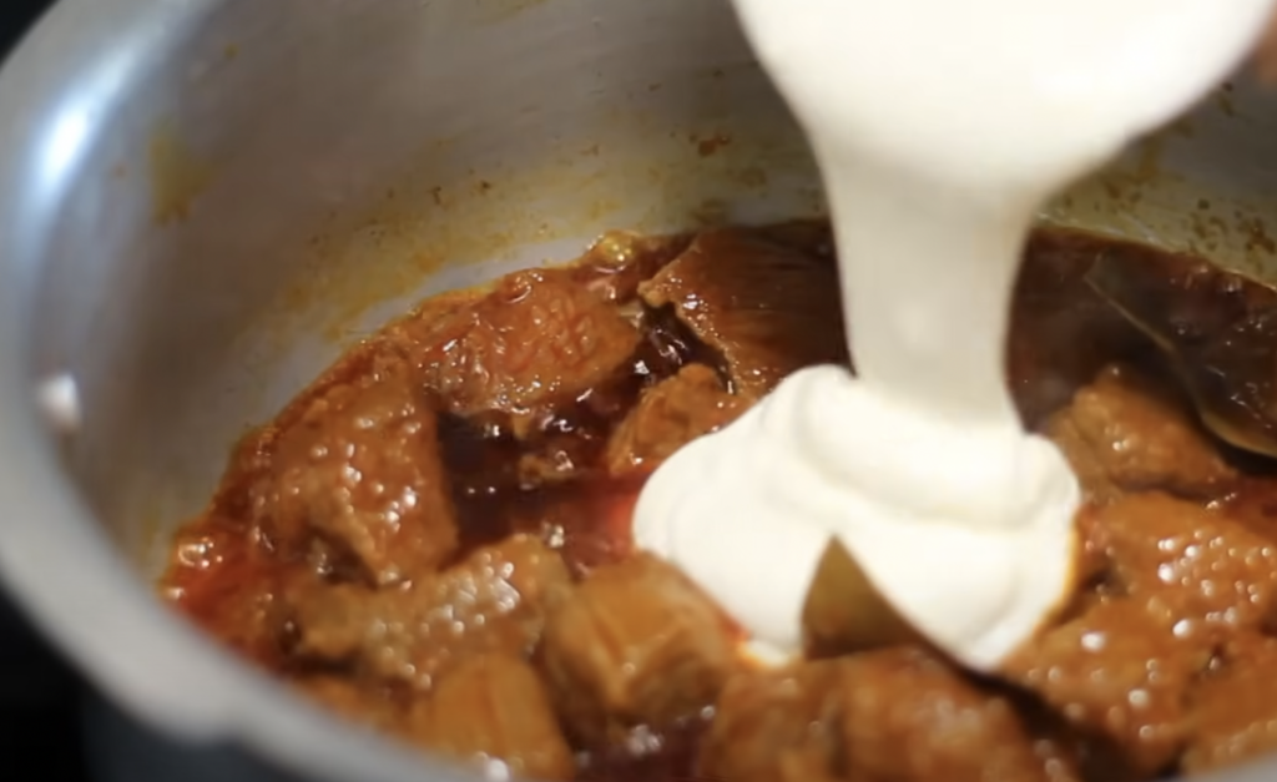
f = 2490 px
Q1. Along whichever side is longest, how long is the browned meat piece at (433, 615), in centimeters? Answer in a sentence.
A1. The actual length of the browned meat piece at (433, 615) is close to 4.2 cm.

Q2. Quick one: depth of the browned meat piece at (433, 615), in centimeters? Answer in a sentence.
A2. The distance from the camera to the browned meat piece at (433, 615) is 37.5 cm.

